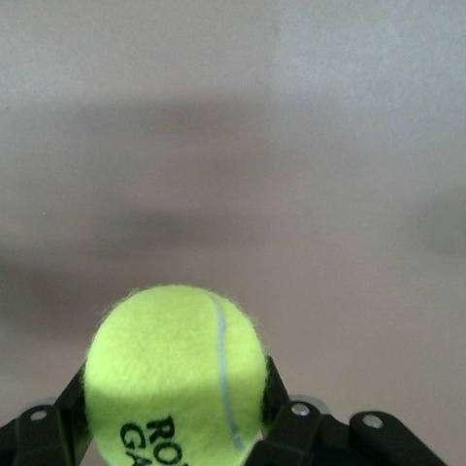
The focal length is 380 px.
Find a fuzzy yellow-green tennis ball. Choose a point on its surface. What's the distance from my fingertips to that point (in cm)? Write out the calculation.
Where the fingertips would meet: pixel (179, 371), depth ~ 16.4 cm
Fuzzy yellow-green tennis ball: pixel (175, 378), depth ~ 10.6 cm
Ahead = object depth - fingertip depth = 10.6 - 16.4 = -5.8 cm
Right of the fingertips ~ 0.3 cm
Down from the fingertips ~ -1.9 cm
Total distance = sqrt(ahead**2 + right**2 + down**2) = sqrt((-5.8)**2 + 0.3**2 + (-1.9)**2) = 6.1 cm
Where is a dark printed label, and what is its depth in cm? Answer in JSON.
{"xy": [149, 444], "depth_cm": 10.5}
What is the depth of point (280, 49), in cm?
29.9
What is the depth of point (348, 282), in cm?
36.0
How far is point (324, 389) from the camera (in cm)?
41.0
